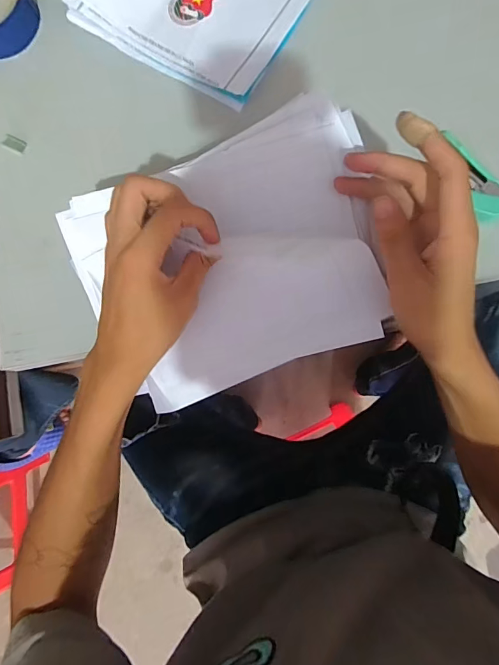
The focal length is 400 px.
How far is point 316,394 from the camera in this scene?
1076 mm

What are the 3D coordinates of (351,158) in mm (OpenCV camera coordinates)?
(72, -122, 281)

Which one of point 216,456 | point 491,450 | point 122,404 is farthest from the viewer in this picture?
point 216,456

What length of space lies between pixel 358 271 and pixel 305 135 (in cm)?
11.2

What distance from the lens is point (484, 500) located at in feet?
1.197

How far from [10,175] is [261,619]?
1.516ft

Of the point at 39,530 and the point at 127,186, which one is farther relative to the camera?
the point at 39,530

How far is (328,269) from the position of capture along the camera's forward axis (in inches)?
12.34

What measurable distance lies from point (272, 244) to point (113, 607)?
1092 mm

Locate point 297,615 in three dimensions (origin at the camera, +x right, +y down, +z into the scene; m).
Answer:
(0.035, 0.205, 0.294)

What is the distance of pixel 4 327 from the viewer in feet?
1.272

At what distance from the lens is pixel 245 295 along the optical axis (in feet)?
1.064

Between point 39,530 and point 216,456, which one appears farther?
point 216,456

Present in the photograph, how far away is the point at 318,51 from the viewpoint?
484mm

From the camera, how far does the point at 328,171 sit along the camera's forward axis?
307 millimetres

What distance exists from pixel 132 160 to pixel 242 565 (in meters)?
0.462

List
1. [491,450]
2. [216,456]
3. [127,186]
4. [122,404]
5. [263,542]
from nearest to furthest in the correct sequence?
[127,186]
[122,404]
[491,450]
[263,542]
[216,456]

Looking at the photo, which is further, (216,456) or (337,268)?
(216,456)

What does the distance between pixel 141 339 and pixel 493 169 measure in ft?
1.227

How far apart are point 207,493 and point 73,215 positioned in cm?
41.2

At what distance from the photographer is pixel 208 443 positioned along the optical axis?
586mm

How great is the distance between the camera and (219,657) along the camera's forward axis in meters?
0.285

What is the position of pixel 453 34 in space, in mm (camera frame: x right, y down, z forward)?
(212, -309, 417)
